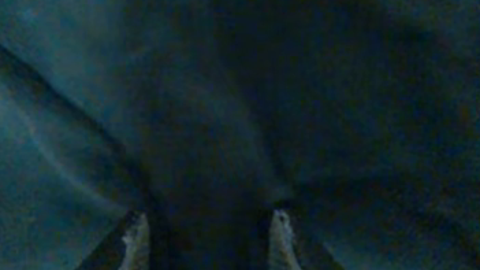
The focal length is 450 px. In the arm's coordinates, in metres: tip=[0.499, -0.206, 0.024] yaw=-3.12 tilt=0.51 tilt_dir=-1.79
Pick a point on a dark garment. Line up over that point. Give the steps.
Dark garment: pixel (317, 23)
Spot straight below the gripper: (196, 216)
Error right in the picture ≈ 0.034 m
Error up in the picture ≈ 0.053 m
Picture right, in the arm's axes = (cos(yaw), sin(yaw)) = (cos(-3.12), sin(-3.12)) = (-1.000, -0.022)
Picture up, in the arm's axes = (-sin(yaw), cos(yaw)) = (0.022, -1.000)
Move = error right · picture right + error up · picture up = 0.034 · (-1.000, -0.022) + 0.053 · (0.022, -1.000) = (-0.033, -0.054) m
Goal = tip + move = (0.499, -0.206) + (-0.033, -0.054) = (0.466, -0.260) m
Distance to move = √((-0.033)² + (-0.054)²) = 0.063 m
Lined up before moving (within 0.02 m)? 0.063 ≥ 0.02, so no
